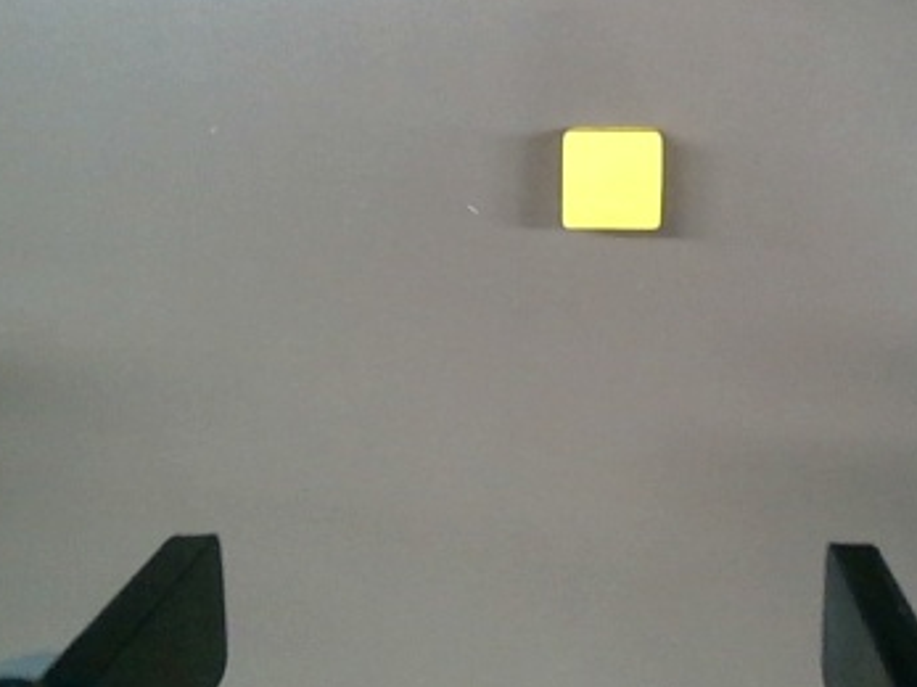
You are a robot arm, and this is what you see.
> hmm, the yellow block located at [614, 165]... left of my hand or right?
right
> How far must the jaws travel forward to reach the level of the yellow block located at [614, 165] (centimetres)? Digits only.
35.8
